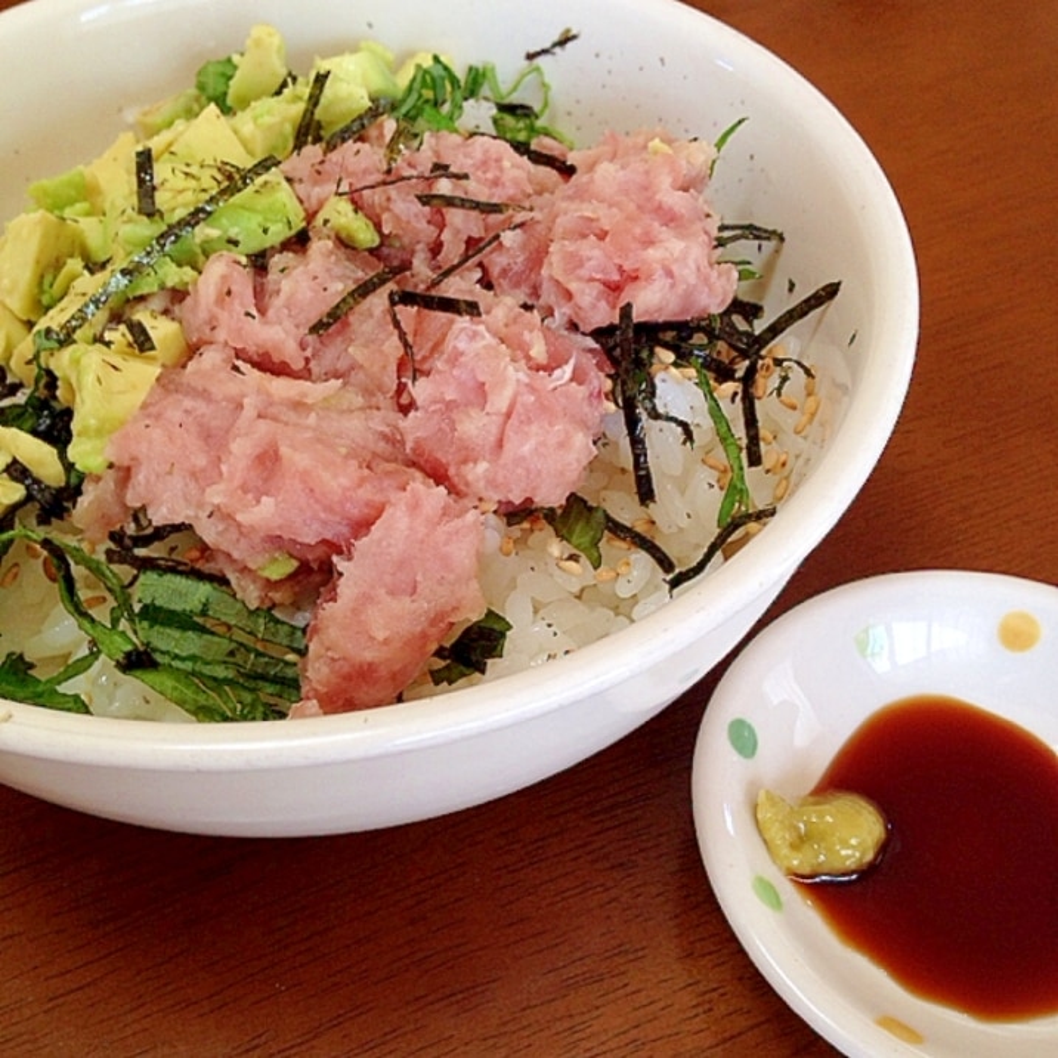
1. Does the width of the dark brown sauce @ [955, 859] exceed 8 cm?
Nope.
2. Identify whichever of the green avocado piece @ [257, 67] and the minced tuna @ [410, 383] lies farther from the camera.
The green avocado piece.
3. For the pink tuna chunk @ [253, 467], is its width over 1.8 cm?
Yep.
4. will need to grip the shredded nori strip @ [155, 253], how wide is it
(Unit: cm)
0.3 cm.
